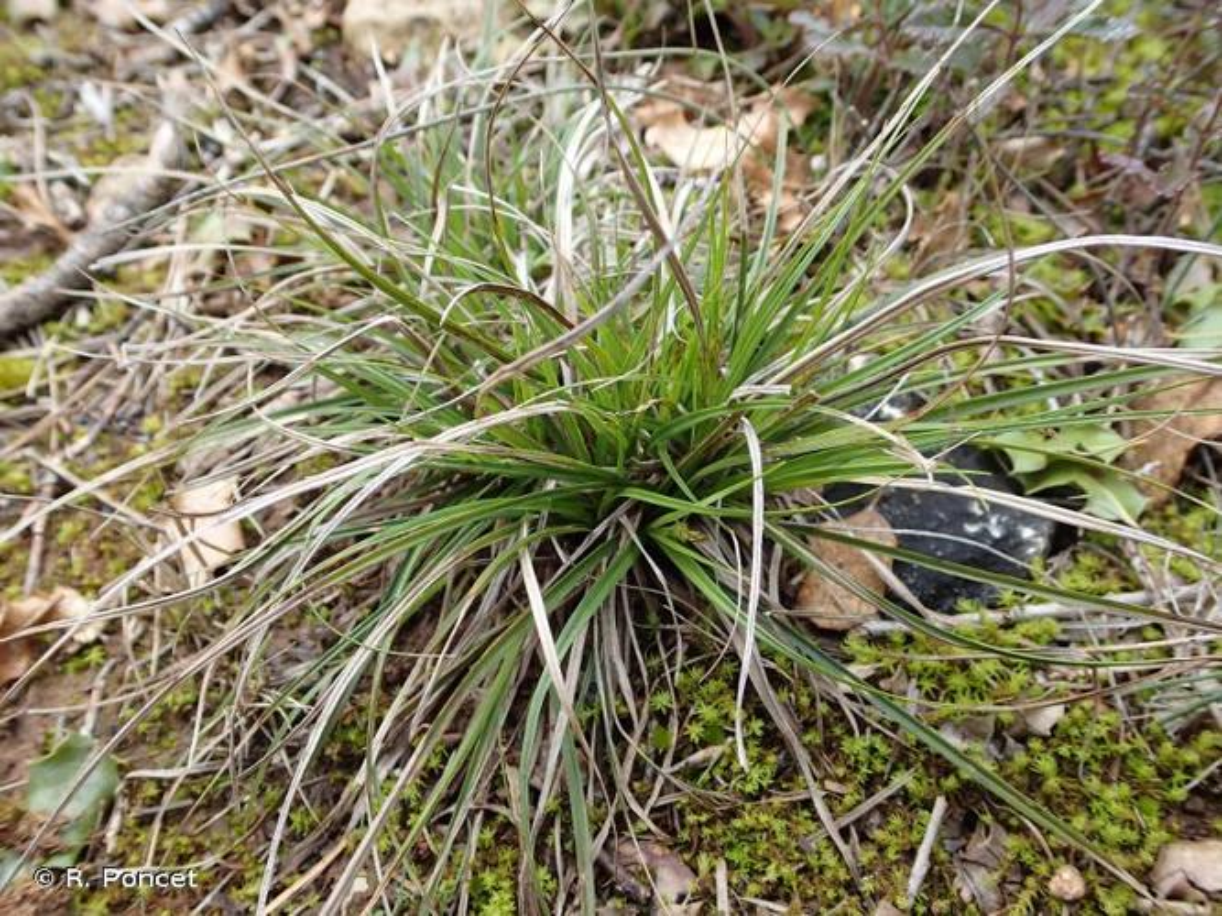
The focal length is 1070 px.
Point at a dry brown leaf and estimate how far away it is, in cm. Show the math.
Pixel: (720, 136)
Edges: (645, 141), (814, 109)
Size in pixels = √((814 - 645)² + (141 - 109)²) = 172 px
Real size ≈ 4.9 cm
Distance = focal length × real size / size in pixels = 1070 × 4.9 / 172 = 30.5 cm
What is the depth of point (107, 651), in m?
0.244
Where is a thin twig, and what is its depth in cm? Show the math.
Pixel: (926, 849)
Edges: (909, 902), (942, 796)
Size in pixels = √((942 - 909)² + (902 - 796)²) = 111 px
Real size ≈ 2.1 cm
Distance = focal length × real size / size in pixels = 1070 × 2.1 / 111 = 20.2 cm
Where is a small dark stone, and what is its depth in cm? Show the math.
Pixel: (960, 532)
Edges: (825, 495), (1050, 545)
Size in pixels = √((1050 - 825)² + (545 - 495)²) = 230 px
Real size ≈ 5.0 cm
Distance = focal length × real size / size in pixels = 1070 × 5.0 / 230 = 23.3 cm
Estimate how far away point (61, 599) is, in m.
0.248
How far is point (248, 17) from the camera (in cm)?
36.8
